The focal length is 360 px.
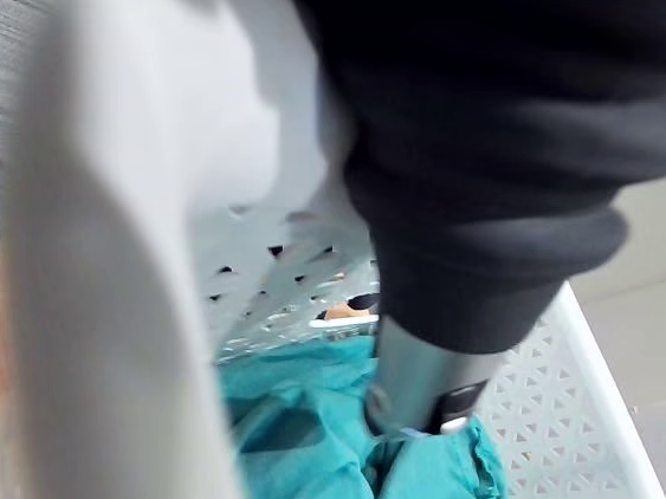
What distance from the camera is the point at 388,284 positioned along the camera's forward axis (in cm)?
7.7

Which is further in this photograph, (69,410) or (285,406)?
(285,406)

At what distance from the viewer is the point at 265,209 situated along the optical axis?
0.054 m

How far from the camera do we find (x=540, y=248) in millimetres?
57

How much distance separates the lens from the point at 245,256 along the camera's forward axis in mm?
66

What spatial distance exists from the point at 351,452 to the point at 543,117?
14.5cm

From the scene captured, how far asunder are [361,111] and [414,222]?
0.019 metres

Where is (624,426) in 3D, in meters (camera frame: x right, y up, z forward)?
(0.152, -0.092, 0.183)

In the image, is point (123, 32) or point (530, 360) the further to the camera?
point (530, 360)

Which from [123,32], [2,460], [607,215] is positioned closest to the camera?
[123,32]

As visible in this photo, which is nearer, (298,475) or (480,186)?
(480,186)

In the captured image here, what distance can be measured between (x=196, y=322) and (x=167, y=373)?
1.3cm

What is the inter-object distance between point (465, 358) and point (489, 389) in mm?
171

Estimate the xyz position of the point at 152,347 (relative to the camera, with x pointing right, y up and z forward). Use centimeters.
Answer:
(-2.7, -1.4, 5.2)

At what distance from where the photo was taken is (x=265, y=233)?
2.37 inches

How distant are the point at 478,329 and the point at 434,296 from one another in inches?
0.50

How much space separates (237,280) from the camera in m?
0.072

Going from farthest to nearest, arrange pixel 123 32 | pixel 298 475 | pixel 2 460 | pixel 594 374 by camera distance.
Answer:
pixel 594 374 → pixel 298 475 → pixel 2 460 → pixel 123 32

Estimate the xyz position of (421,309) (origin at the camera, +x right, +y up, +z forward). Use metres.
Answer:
(0.018, -0.012, 0.073)

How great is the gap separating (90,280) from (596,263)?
8.6 cm

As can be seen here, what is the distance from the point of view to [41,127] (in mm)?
41

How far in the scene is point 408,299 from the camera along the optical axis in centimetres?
7.4

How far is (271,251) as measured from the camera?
0.068m
